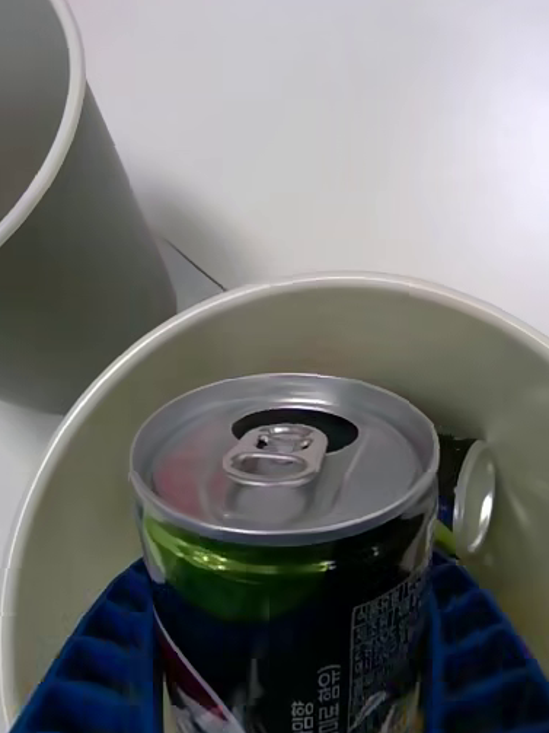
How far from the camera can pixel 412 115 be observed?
0.484 metres

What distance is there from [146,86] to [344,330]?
418 millimetres

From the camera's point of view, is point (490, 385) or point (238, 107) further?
point (238, 107)

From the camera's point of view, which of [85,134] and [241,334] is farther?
[85,134]

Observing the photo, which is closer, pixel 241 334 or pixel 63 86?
pixel 241 334

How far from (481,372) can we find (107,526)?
0.156m

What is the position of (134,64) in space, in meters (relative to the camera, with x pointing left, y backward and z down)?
(0.131, -0.542, -0.282)

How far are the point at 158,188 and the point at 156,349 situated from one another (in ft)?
1.078

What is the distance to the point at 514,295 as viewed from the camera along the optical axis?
41.9 centimetres

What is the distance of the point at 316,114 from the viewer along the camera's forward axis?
496 millimetres

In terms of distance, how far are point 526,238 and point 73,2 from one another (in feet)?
1.644

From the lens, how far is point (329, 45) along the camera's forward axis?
20.50 inches

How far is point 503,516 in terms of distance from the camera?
0.265 meters

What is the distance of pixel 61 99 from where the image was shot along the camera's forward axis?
12.35 inches

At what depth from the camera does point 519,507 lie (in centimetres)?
25.0

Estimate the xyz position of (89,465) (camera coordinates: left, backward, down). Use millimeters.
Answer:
(66, -206, 36)

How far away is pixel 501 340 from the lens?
0.192m
